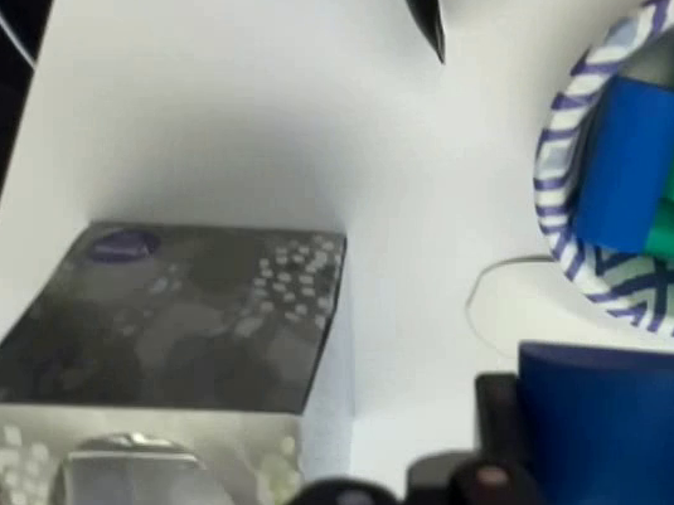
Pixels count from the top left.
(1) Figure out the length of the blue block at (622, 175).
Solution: about 6.1 centimetres
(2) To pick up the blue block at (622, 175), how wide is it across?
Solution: about 3.1 centimetres
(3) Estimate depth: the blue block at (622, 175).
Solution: about 34.1 centimetres
